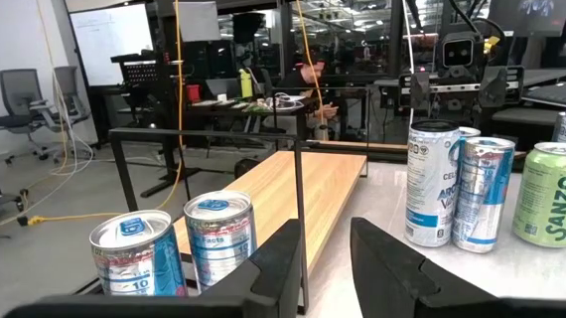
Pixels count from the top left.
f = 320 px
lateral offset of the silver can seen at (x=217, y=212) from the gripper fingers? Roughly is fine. left by 7 centimetres
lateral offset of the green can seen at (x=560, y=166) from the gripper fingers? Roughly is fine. right by 30 centimetres
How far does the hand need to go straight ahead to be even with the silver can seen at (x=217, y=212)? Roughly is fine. roughly 12 centimetres
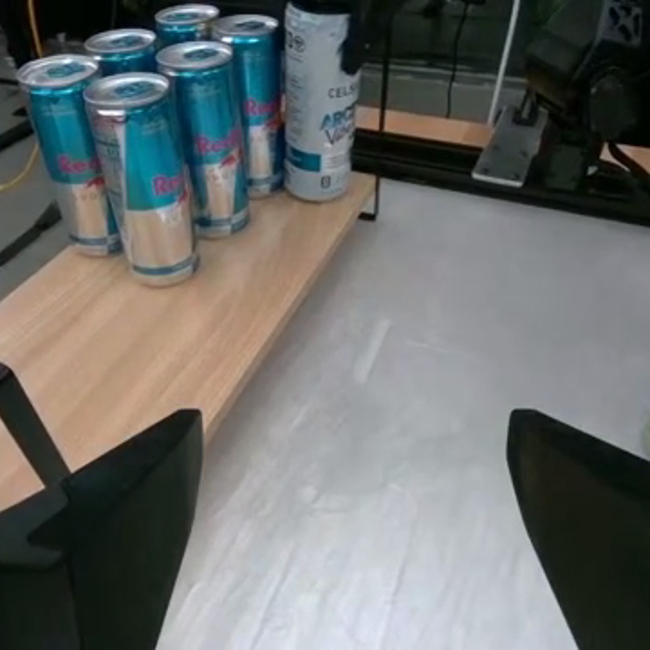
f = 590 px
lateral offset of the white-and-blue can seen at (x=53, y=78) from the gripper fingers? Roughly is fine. left by 16 centimetres
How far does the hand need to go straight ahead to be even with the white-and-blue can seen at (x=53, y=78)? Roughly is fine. roughly 30 centimetres
